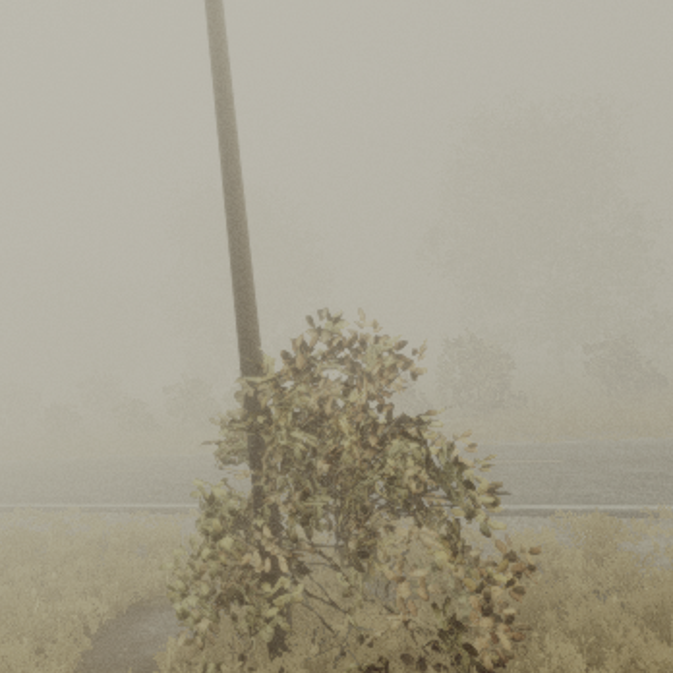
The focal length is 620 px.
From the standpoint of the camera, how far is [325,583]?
939 centimetres

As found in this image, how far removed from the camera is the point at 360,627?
22.9ft

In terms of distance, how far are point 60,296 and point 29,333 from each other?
19.9 ft

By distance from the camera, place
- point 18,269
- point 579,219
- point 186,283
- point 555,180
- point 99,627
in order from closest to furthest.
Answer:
point 99,627 < point 579,219 < point 555,180 < point 186,283 < point 18,269

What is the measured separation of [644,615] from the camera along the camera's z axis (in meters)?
7.53

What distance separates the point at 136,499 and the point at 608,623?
1120cm

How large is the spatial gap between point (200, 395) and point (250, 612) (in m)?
23.3

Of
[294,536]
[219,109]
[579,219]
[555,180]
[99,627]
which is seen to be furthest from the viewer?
[555,180]

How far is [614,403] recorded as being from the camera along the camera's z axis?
86.4 feet

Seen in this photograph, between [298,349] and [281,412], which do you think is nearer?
[281,412]

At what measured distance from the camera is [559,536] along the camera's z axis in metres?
11.1

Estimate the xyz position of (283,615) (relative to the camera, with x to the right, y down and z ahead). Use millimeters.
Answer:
(-628, 2882, 7145)

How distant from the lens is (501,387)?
28045 mm

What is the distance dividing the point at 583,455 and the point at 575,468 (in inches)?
63.0

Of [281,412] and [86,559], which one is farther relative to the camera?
[86,559]

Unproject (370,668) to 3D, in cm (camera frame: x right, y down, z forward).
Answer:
(23, 282, 606)

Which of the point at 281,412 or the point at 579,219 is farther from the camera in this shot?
the point at 579,219

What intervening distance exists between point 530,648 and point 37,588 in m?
7.22
